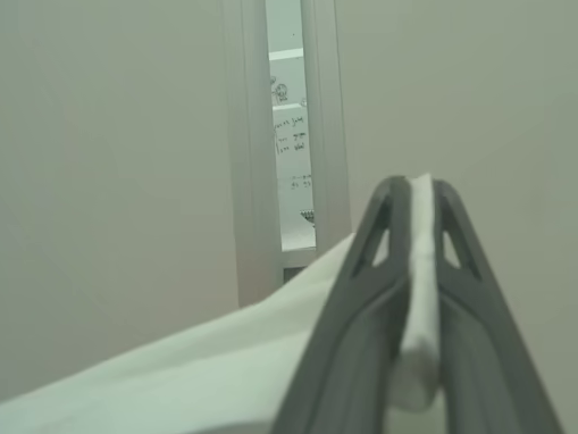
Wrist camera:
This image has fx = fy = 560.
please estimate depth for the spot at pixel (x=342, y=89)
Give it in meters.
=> The camera is separated from the spot at pixel (x=342, y=89) by 0.487 metres.
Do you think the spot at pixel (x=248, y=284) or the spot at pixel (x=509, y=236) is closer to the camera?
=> Between the spot at pixel (x=248, y=284) and the spot at pixel (x=509, y=236), the one that comes first in depth is the spot at pixel (x=509, y=236).
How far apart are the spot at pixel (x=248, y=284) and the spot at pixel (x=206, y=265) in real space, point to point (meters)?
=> The spot at pixel (x=248, y=284) and the spot at pixel (x=206, y=265) are 0.042 metres apart.
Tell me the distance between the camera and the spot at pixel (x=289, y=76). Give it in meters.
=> From the lens, the spot at pixel (x=289, y=76) is about 0.502 metres away.
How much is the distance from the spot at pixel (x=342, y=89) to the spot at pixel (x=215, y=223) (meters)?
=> Measured in 3D, the distance from the spot at pixel (x=342, y=89) to the spot at pixel (x=215, y=223) is 0.164 metres.
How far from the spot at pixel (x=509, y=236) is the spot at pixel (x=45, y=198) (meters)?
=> A string stretched from the spot at pixel (x=45, y=198) to the spot at pixel (x=509, y=236) would measure 0.423 metres.
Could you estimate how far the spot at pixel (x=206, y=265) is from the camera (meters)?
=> The range from the camera to the spot at pixel (x=206, y=265) is 0.521 metres.
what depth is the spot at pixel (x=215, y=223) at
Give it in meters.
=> In camera coordinates, the spot at pixel (x=215, y=223) has a depth of 0.520 metres.
